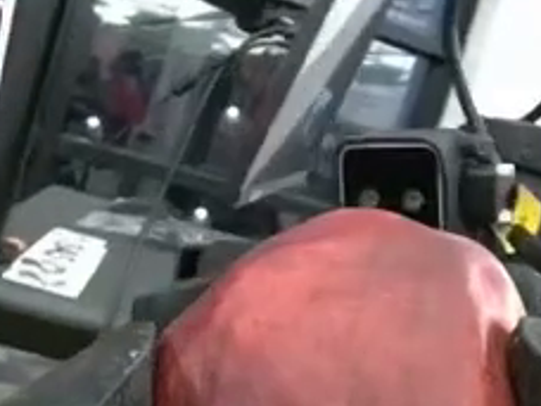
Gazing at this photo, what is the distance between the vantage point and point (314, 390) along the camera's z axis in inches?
3.59

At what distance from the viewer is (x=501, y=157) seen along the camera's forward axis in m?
0.35

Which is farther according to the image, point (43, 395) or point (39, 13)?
point (39, 13)

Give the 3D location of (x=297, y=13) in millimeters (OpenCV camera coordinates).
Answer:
(29, -208, 852)

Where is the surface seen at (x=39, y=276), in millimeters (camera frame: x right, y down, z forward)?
(-213, 68, 696)

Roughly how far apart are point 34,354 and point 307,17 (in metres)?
0.36

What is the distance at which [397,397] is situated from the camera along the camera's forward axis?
0.09 m

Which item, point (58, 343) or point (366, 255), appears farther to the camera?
point (58, 343)

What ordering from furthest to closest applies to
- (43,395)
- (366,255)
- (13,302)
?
1. (13,302)
2. (366,255)
3. (43,395)

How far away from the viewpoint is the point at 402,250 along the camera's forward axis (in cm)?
10.5

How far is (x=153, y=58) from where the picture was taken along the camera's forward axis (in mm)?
2777

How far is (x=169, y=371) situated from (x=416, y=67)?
2936mm

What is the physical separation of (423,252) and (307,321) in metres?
0.02

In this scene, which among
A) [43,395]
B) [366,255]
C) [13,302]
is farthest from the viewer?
[13,302]

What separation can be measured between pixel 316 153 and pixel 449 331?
0.68 metres

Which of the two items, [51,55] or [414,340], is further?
[51,55]

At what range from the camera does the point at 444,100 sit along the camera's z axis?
2954 millimetres

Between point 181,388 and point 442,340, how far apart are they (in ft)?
0.11

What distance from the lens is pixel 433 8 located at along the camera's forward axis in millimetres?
2901

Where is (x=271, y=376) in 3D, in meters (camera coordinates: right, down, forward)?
(0.000, 0.021, 0.092)

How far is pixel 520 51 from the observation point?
2895mm

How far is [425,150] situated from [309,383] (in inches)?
8.67

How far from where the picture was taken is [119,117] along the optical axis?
278.6cm
